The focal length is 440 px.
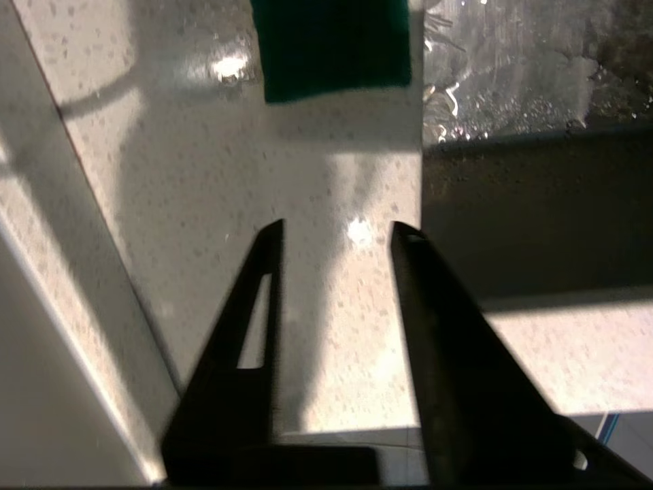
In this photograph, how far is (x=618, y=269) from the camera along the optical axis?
27.8cm

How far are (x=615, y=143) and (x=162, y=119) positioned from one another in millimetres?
390

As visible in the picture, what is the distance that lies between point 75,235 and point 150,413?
0.384 feet

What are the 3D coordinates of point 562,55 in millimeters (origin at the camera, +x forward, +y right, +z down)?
(405, 209, -168)

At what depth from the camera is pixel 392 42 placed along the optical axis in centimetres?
16.3

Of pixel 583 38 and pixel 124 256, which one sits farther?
pixel 583 38

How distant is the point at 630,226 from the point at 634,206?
0.086ft

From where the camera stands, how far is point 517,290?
0.269 meters

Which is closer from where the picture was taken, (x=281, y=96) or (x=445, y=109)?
(x=281, y=96)

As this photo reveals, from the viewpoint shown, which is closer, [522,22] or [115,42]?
[115,42]

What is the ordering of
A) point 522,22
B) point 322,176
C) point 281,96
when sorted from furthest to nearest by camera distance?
point 522,22 > point 322,176 > point 281,96

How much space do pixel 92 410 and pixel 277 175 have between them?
0.505 ft

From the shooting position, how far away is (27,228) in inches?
7.05

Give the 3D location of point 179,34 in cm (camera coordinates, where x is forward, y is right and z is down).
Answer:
(18.7, -6.3, -9.0)

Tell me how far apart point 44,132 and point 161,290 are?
10.2cm

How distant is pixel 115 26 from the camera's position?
18.3 cm

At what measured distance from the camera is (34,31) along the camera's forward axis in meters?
0.180

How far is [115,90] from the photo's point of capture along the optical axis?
19.6 cm

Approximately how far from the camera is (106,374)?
0.227 meters

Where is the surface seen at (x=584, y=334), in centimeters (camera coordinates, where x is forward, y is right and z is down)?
(27.4, 15.6, 5.4)

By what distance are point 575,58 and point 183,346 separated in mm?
407

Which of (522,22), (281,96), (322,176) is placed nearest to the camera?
(281,96)

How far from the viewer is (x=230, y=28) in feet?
0.616
